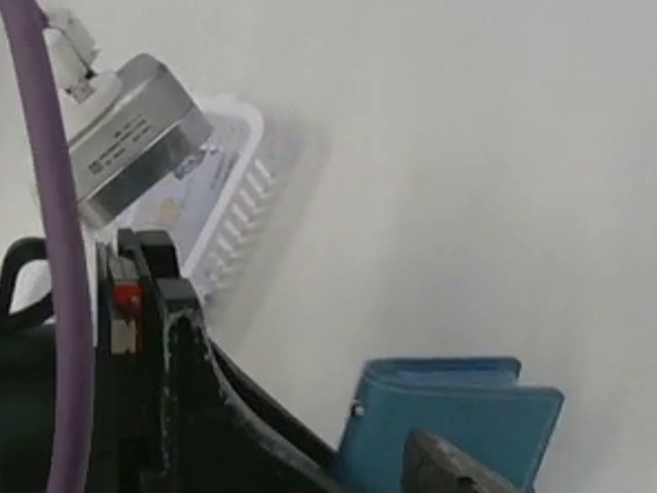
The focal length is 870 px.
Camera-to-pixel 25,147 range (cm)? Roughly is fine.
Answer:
Approx. 60 centimeters
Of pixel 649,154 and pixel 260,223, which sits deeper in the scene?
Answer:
Pixel 260,223
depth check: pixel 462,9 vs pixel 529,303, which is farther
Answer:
Pixel 462,9
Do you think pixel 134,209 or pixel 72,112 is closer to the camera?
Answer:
Pixel 72,112
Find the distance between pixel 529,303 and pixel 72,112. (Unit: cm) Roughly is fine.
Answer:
Approx. 25 centimeters
